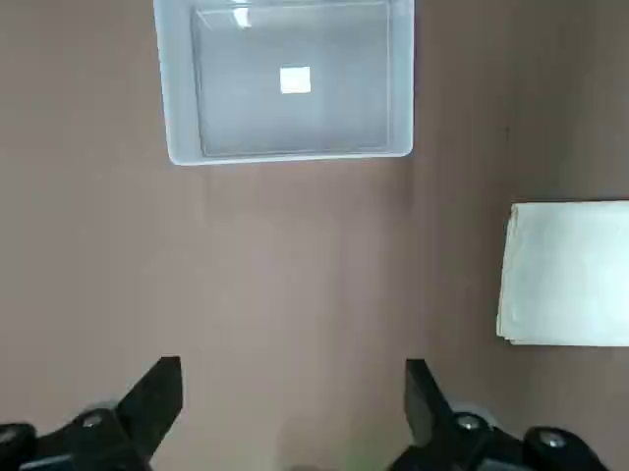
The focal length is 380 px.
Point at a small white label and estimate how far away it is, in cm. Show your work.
Location: (293, 78)
Endpoints: (280, 81), (309, 79)
Apparent size = sqrt((309 - 280)^2 + (81 - 79)^2) = 29 px
Real size ≈ 4.5 cm
Distance from the camera = focal length * real size / apparent size = 380 * 4.5 / 29 = 59.0 cm
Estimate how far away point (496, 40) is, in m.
0.556
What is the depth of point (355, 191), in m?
0.606
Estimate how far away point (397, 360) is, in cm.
65.6
